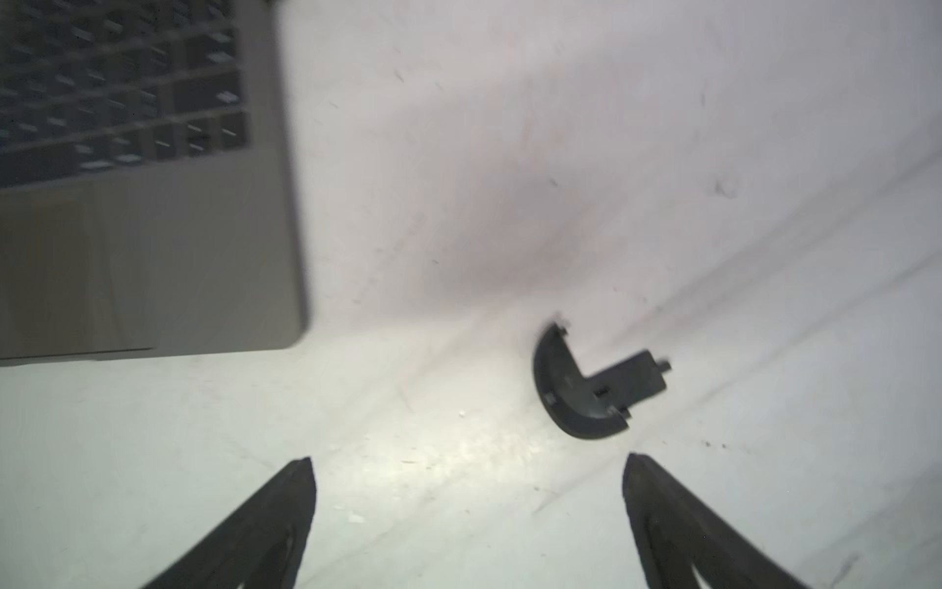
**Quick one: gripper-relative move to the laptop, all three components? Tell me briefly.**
I'd say 6.6 in left, 1.0 in up and 4.0 in forward.

